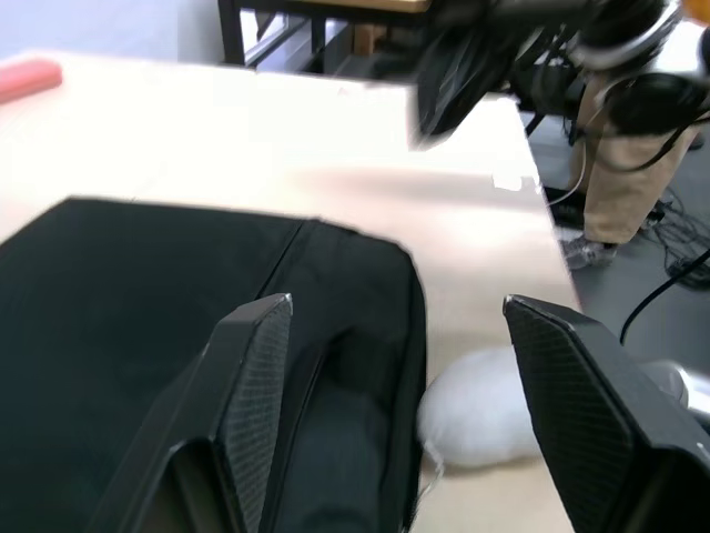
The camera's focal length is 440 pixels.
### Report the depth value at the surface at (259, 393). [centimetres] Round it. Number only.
7

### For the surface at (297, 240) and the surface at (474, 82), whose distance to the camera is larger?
surface at (297, 240)

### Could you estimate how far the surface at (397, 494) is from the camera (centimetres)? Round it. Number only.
19

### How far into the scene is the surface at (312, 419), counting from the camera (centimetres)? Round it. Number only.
21

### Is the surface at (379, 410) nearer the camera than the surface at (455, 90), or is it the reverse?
surface at (455, 90)

